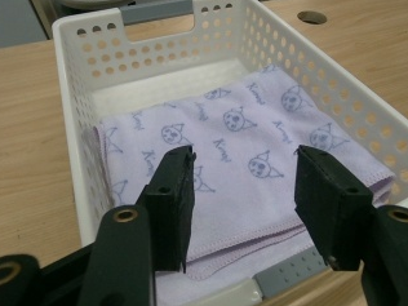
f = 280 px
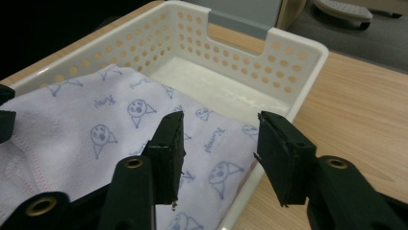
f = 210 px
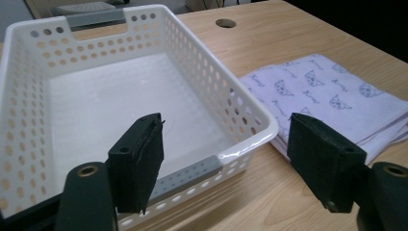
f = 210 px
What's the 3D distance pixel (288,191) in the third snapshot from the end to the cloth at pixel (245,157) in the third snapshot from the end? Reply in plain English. Measured point to point, pixel (288,191) in the third snapshot from the end and the cloth at pixel (245,157) in the third snapshot from the end are 44 mm apart.
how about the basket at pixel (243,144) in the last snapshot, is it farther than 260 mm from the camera Nope.
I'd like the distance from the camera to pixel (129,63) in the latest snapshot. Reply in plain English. In camera coordinates, pixel (129,63) in the latest snapshot has a depth of 358 mm.
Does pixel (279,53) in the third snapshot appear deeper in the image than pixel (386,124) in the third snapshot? Yep.
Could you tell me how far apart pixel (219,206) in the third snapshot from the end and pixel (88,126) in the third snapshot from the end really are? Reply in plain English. The straight-line distance between pixel (219,206) in the third snapshot from the end and pixel (88,126) in the third snapshot from the end is 127 mm.
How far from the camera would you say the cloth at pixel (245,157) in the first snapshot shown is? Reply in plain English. Looking through the camera, the cloth at pixel (245,157) in the first snapshot shown is about 231 mm away.
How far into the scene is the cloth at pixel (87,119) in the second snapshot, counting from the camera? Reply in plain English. The range from the camera to the cloth at pixel (87,119) in the second snapshot is 195 mm.
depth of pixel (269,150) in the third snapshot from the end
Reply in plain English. Seen from the camera, pixel (269,150) in the third snapshot from the end lies at a depth of 235 mm.
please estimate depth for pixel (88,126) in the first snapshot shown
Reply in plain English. Relative to the camera, pixel (88,126) in the first snapshot shown sits at a depth of 234 mm.
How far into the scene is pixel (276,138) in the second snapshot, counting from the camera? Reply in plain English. Measured from the camera, pixel (276,138) in the second snapshot is 81 mm away.
